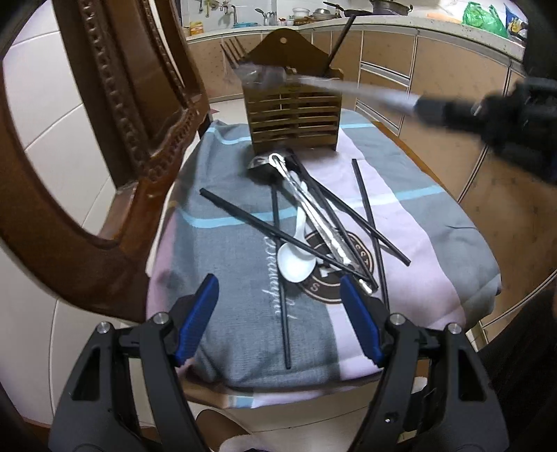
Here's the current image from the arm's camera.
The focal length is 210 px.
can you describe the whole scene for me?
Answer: a table covered with a grey, blue and lavender cloth has a jumble of dark and silvery utensils on it, with a brown holder at the far end. a carved dark wood chair back stands on the left, and kitchen cabinets and a counter are behind. black gripper fingers show at the bottom, with a blurry dark shape at the upper right.
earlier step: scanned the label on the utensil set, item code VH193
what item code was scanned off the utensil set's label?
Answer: it was VH193
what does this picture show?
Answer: a pile of utensils lying on a cloth-covered table in a kitchen, with a brown holder behind them and black gripper parts in view.
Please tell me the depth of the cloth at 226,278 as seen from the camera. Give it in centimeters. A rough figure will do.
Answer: approximately 19 centimeters
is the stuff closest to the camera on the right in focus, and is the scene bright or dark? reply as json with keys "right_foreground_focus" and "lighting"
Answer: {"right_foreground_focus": "blurry", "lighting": "bright"}
